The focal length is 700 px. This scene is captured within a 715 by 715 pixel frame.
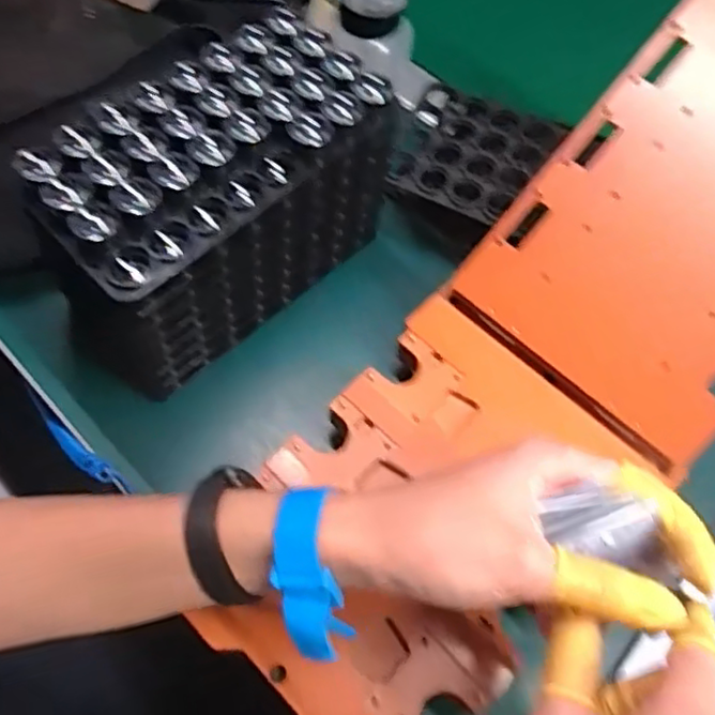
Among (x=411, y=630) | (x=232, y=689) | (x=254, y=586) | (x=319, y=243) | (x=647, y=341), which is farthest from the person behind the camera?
(x=232, y=689)

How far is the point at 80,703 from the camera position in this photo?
0.519m

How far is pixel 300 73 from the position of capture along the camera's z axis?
38.0cm

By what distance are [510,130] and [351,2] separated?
136 mm

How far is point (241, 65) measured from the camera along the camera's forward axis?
377mm

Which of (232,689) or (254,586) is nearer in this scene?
(254,586)

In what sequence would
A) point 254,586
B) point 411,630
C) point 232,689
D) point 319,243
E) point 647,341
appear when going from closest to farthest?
point 254,586 → point 411,630 → point 647,341 → point 319,243 → point 232,689

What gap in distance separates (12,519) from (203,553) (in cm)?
9.6

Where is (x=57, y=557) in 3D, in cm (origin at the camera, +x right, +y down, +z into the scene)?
(-13.7, 9.0, 31.6)

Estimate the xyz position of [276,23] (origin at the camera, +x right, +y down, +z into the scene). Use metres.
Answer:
(-0.047, -0.192, 0.393)

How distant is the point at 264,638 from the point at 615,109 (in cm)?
34.5

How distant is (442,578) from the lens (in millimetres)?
273

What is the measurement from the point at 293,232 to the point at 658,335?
0.686ft

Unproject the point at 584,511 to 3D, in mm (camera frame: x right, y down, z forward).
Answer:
(89, 60, 288)

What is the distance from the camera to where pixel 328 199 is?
15.94 inches

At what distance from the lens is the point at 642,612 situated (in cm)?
27.4

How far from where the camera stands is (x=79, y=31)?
20.08 inches

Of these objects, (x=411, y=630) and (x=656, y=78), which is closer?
(x=411, y=630)

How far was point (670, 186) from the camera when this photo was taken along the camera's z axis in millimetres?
400

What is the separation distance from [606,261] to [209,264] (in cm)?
22.2

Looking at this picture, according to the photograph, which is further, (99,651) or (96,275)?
(99,651)

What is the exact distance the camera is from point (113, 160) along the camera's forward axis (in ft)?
1.117

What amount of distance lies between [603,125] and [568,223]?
60 millimetres
